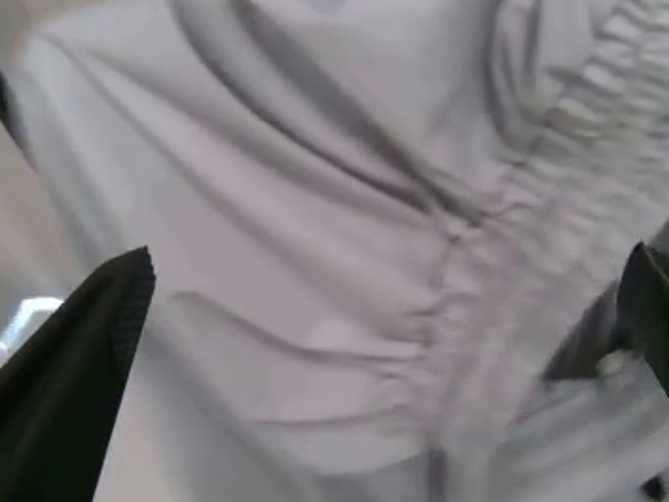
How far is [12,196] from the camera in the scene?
1342 mm

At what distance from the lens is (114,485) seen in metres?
1.264

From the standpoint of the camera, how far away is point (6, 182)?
1.312 m

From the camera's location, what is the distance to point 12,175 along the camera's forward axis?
1.293 m

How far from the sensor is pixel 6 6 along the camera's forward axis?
1064 mm
